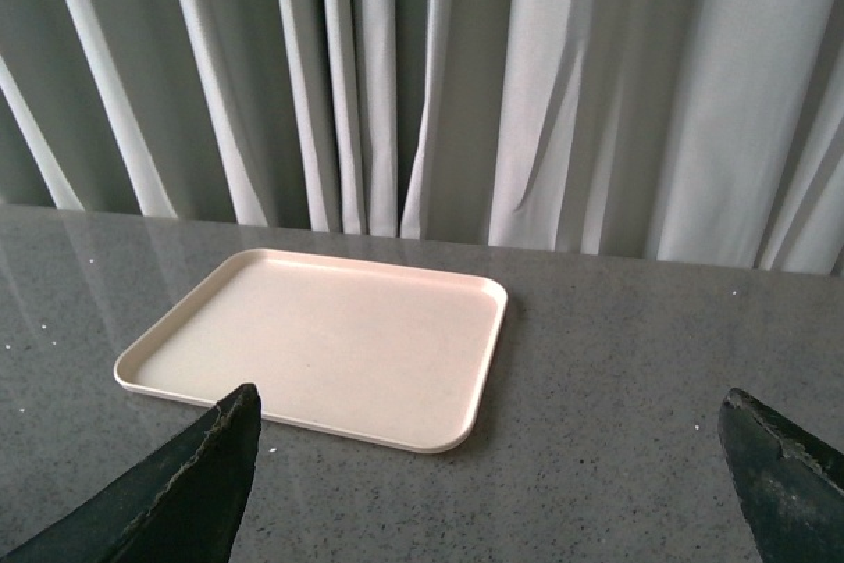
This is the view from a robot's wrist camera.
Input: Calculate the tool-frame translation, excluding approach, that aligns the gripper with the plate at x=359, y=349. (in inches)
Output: left 3.3 in / down 9.0 in
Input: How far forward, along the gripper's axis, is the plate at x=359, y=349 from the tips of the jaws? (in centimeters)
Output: approximately 31.5 cm
